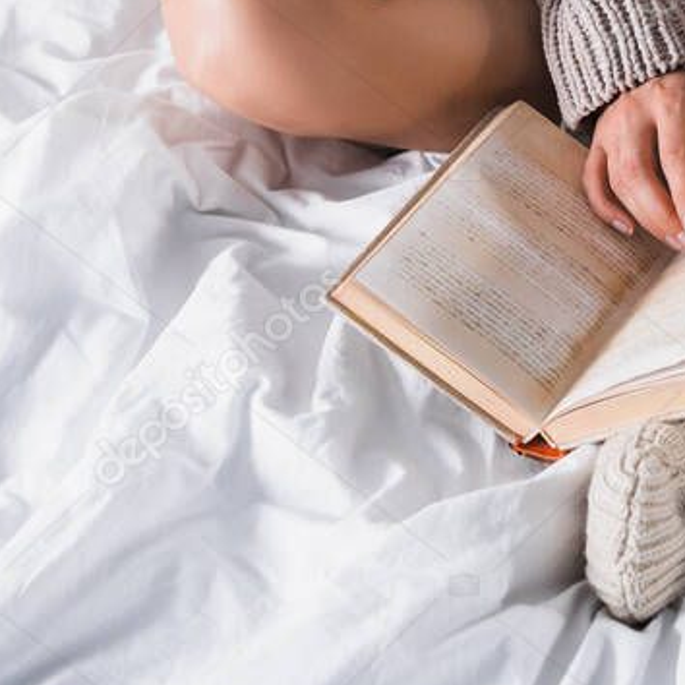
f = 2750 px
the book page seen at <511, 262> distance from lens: 143 centimetres
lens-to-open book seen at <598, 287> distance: 146 centimetres
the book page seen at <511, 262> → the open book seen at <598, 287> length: 5 centimetres
